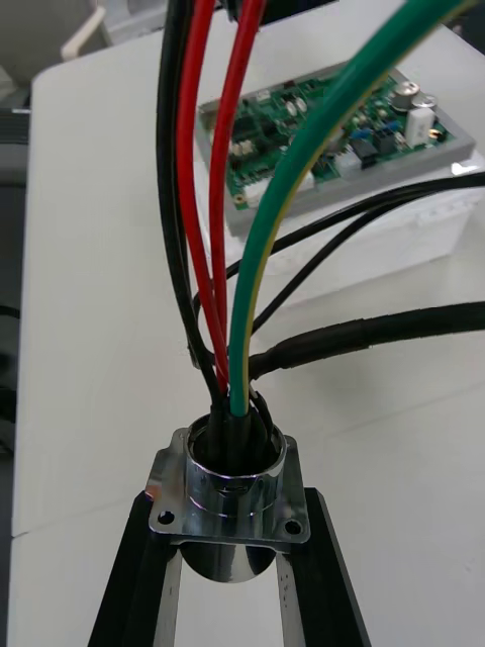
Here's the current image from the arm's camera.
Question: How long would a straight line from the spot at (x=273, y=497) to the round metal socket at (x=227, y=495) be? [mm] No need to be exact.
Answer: 12

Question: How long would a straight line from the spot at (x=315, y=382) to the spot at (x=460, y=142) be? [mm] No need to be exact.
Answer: 228

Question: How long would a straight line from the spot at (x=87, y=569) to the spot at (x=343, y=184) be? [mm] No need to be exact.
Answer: 373

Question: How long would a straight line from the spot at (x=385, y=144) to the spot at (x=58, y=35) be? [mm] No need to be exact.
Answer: 1238

